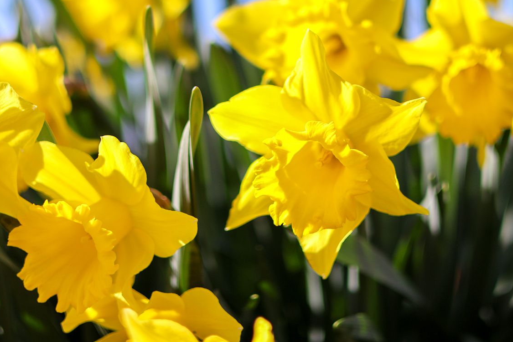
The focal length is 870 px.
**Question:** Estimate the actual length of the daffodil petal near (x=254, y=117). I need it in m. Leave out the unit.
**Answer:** 0.037

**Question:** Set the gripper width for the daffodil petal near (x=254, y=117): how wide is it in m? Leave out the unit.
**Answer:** 0.026

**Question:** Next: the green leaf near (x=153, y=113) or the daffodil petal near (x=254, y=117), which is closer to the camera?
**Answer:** daffodil petal

